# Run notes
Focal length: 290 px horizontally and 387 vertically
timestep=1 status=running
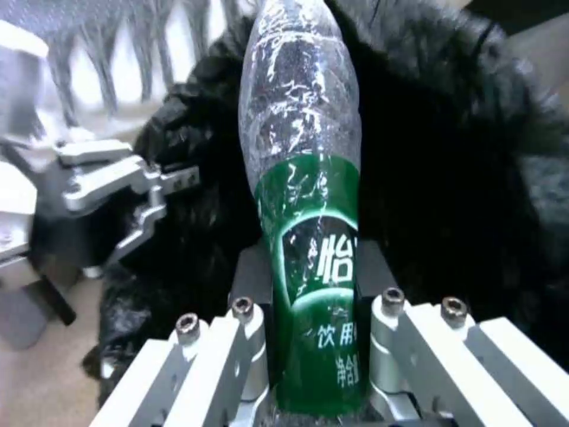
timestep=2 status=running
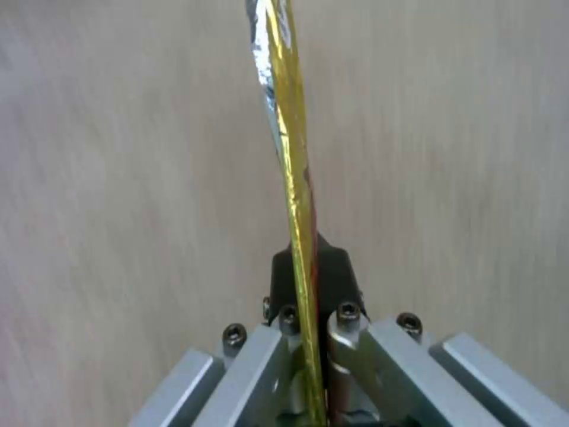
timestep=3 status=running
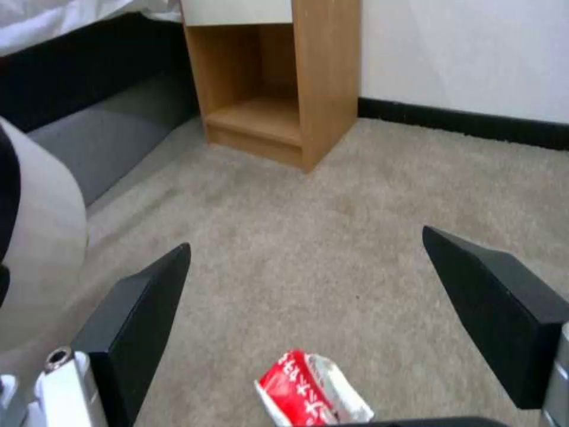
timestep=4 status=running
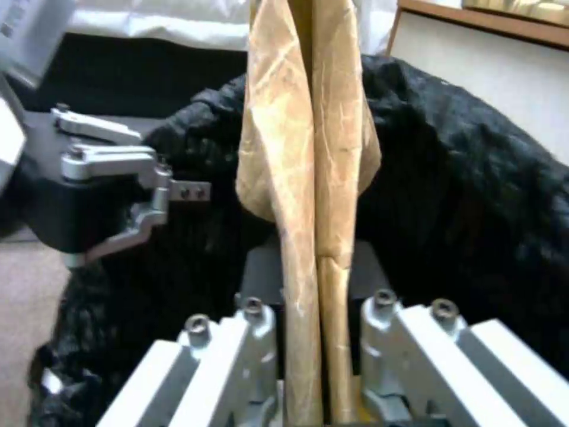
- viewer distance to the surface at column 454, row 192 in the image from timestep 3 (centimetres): 63
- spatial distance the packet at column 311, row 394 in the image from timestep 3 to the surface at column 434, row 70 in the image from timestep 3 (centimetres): 72
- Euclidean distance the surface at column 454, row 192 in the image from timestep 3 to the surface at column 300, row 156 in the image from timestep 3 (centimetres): 36
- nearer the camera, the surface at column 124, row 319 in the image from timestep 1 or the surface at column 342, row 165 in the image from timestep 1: surface at column 342, row 165 in the image from timestep 1
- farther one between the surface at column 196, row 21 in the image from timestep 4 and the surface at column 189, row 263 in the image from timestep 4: surface at column 196, row 21 in the image from timestep 4
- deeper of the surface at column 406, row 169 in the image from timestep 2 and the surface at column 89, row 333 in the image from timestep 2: surface at column 406, row 169 in the image from timestep 2
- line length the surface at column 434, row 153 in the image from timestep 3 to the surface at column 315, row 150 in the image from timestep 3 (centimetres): 31
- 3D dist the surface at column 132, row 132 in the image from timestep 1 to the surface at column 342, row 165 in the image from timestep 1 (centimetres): 43
